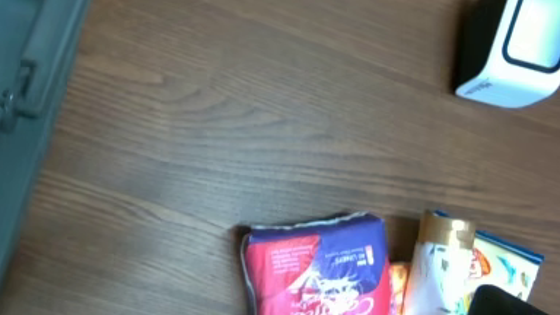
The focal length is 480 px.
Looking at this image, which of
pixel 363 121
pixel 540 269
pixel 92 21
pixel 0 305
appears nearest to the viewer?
pixel 0 305

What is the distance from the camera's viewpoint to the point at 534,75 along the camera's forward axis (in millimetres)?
518

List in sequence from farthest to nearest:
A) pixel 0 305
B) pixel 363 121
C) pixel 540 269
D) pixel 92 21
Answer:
pixel 540 269 → pixel 363 121 → pixel 92 21 → pixel 0 305

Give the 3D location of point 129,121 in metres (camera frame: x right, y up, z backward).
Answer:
(-0.146, 0.034, -0.440)

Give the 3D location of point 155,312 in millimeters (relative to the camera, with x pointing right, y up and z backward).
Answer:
(-117, -144, -432)

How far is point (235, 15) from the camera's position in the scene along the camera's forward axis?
48.7 centimetres

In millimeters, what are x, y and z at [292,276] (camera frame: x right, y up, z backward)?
(9, -102, -418)

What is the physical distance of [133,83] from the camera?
44.5 centimetres

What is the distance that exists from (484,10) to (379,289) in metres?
0.317

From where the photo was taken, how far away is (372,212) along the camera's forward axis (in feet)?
1.688

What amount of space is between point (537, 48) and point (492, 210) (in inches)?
6.96

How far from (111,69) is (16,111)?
0.969 feet

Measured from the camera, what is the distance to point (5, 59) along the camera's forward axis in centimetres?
38.5

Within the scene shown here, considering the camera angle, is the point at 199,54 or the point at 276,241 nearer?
the point at 276,241

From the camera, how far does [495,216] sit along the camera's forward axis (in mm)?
563

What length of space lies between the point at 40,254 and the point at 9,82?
0.514ft

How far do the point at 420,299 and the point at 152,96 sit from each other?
1.038 feet

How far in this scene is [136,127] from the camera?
442 millimetres

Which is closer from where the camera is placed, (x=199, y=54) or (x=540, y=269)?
(x=199, y=54)

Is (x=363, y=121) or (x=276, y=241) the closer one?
(x=276, y=241)

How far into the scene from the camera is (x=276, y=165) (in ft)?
1.591

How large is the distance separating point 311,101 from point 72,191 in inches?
10.10

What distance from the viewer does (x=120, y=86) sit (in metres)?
0.441
